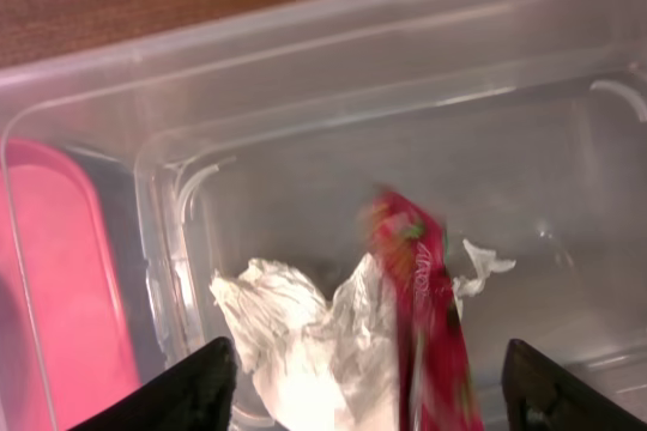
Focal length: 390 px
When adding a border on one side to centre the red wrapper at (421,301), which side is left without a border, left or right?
left
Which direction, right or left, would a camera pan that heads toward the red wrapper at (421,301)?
right
